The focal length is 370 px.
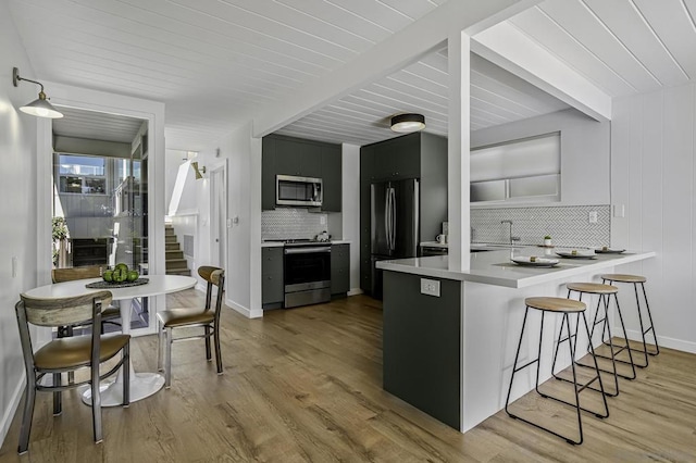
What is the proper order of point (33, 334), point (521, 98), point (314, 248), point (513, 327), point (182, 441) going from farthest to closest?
point (314, 248) → point (521, 98) → point (33, 334) → point (513, 327) → point (182, 441)

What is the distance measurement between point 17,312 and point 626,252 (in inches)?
178

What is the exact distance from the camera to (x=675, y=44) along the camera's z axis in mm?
2637

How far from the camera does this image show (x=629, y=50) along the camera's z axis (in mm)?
2752

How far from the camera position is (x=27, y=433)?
74.2 inches

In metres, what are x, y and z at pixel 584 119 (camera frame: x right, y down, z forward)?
(2.54, -1.21, 3.97)

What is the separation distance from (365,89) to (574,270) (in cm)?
239

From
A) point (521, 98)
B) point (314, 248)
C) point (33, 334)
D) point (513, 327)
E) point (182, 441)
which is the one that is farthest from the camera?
point (314, 248)

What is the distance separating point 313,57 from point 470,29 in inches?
50.5

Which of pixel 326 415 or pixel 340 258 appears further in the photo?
pixel 340 258

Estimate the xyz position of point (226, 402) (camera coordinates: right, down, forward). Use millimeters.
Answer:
(-797, 1126, 2430)

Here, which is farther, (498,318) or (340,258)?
(340,258)

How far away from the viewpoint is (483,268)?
7.13ft

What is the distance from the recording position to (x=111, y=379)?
9.14 ft

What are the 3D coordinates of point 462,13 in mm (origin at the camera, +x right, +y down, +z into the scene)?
(648, -1232, 2088)

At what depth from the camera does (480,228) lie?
5031 mm

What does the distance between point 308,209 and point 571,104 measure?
3719 millimetres

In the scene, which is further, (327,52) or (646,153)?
(646,153)

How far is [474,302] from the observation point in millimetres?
2105

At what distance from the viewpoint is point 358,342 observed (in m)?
3.62

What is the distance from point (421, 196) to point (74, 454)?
14.3ft

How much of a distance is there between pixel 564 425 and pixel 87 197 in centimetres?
444

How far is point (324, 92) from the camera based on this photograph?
10.6ft
